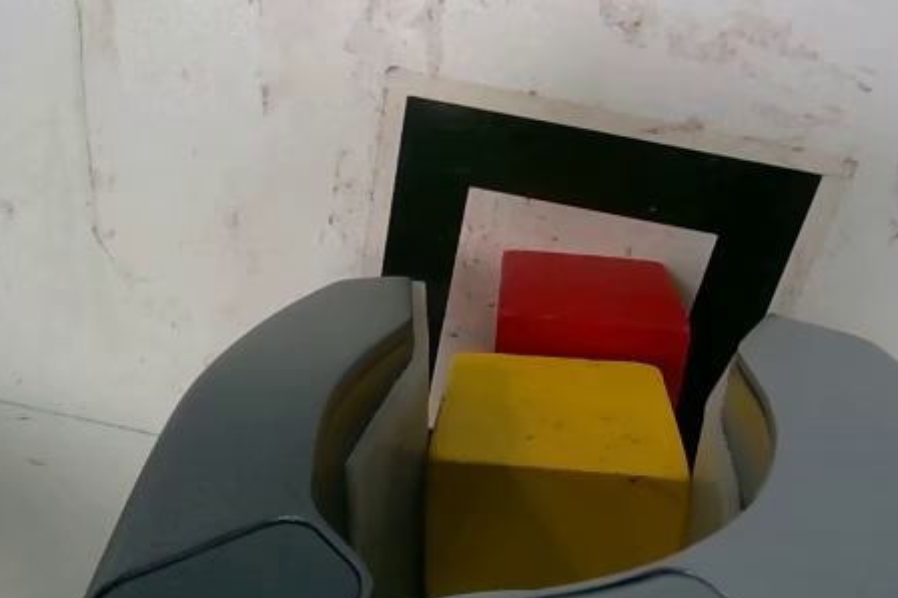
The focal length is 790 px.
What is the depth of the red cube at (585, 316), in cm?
16.5
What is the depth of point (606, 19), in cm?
16.9
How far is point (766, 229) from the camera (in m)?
0.186
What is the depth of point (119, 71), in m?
0.188
